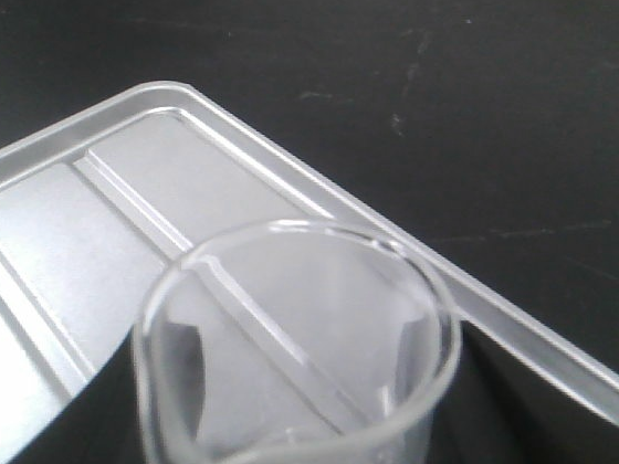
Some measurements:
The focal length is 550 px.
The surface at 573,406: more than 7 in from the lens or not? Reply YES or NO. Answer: NO
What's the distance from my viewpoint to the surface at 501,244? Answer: Approximately 19.0 cm
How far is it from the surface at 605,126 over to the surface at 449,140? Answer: Approximately 7.0 cm
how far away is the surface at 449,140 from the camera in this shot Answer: Approximately 22.7 cm
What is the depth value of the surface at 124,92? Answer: Approximately 22.4 cm
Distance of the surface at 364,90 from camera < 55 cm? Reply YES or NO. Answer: YES
